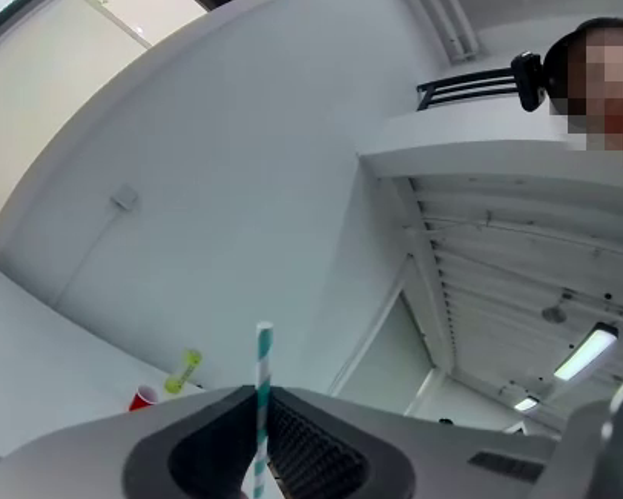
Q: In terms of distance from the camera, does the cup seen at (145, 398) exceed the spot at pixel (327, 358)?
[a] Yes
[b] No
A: [b]
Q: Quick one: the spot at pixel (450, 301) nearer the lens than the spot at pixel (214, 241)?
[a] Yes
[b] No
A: [b]
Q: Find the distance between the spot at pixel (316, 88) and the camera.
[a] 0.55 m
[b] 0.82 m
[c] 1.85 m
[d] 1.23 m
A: [d]
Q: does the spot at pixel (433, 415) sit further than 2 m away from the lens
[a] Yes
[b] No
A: [a]
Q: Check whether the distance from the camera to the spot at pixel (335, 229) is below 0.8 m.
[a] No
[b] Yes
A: [a]
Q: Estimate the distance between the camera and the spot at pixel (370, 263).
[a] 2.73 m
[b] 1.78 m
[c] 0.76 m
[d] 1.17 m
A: [b]
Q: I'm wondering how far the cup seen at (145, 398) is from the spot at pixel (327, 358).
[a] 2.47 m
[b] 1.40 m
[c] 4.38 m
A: [b]
